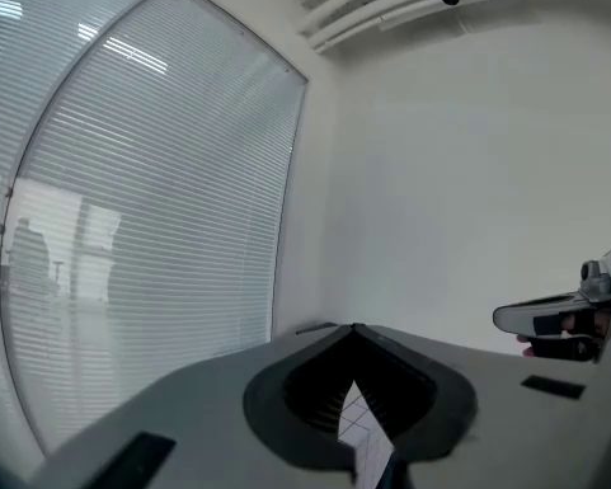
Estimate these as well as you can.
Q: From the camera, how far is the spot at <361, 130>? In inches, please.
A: 41.8 in
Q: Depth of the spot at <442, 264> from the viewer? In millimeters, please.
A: 662 mm
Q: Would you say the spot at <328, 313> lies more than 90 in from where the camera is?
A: nope
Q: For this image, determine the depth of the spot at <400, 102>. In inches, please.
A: 34.9 in
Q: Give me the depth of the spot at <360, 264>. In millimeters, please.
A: 942 mm
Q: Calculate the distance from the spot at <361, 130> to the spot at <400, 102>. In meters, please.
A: 0.304 m
